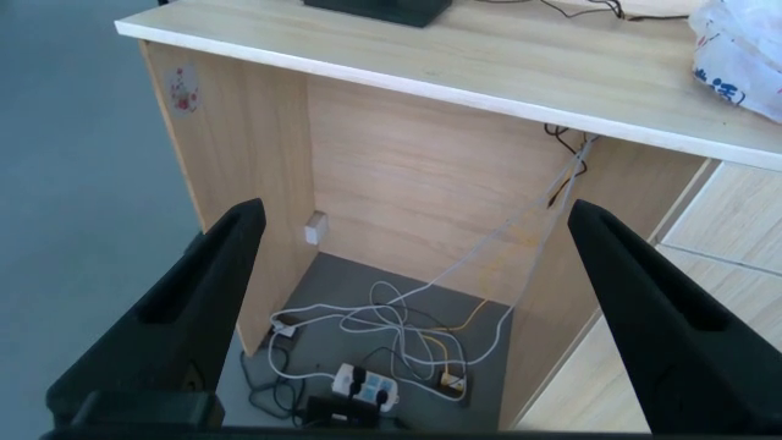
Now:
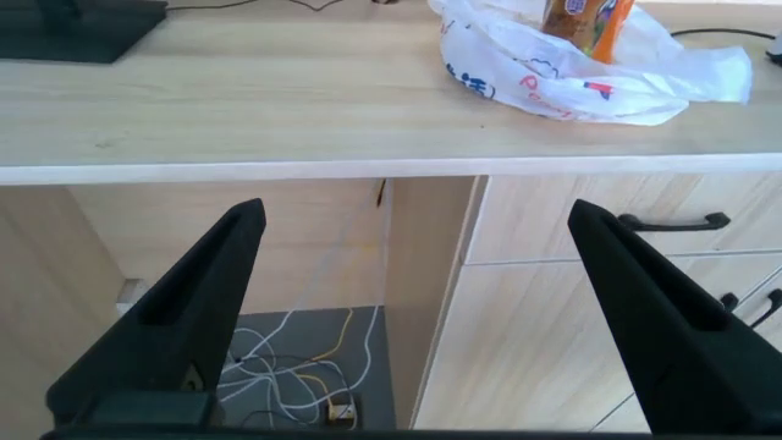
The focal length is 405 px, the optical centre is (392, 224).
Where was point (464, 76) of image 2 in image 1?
[716, 81]
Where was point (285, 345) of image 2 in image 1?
[417, 308]
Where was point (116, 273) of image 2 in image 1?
[311, 202]
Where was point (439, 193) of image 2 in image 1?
[645, 185]
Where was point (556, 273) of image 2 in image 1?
[752, 281]
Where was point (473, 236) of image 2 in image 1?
[682, 217]
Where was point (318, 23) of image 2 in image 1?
[570, 27]
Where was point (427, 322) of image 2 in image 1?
[589, 301]
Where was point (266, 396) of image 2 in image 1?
[393, 341]
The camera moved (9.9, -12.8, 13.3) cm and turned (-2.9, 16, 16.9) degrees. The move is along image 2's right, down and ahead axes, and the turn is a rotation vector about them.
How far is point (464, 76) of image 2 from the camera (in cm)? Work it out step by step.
Match in image 1: (716, 81)
Lens distortion: small
Corrected for the turn = (716, 81) rotated by (2.9, -16, -16.9) degrees = (519, 18)
Disparity in y = 18 − 76 = -58 px
Pixels from centre = 18 − 224 = -206 px
Depth = (focal length × move down − pixels from centre × move ahead) / disparity = (405 × (-12.8) − (-206) × 13.3) / (-58) = (-5184 − (-2739.8)) / (-58) = -2444.2 / (-58) = 42.1 cm
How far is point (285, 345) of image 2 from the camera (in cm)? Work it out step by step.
Match in image 1: (417, 308)
Lens distortion: small
Corrected for the turn = (417, 308) rotated by (2.9, -16, -16.9) degrees = (325, 294)
Disparity in y = 294 − 345 = -51 px
Pixels from centre = 294 − 224 = 70 px
Depth = (focal length × move down − pixels from centre × move ahead) / disparity = (405 × (-12.8) − 70 × 13.3) / (-51) = (-5184 − 931) / (-51) = -6115 / (-51) = 119.9 cm
